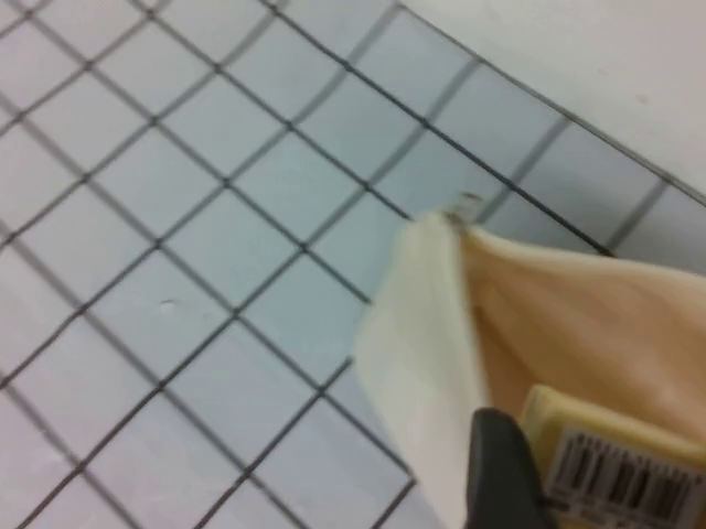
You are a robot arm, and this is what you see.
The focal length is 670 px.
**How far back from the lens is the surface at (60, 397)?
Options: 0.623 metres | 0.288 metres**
0.288 metres

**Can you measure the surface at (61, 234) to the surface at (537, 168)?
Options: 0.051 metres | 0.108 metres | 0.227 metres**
0.227 metres

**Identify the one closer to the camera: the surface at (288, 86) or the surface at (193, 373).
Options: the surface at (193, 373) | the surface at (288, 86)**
the surface at (193, 373)

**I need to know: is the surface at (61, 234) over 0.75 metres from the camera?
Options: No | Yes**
No

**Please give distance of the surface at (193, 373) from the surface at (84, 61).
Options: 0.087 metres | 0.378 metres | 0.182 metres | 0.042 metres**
0.182 metres

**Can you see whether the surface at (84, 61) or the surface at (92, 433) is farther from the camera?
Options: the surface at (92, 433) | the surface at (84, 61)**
the surface at (84, 61)

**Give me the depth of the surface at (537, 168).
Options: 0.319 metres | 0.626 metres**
0.319 metres

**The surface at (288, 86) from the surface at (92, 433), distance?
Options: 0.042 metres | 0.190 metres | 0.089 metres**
0.190 metres

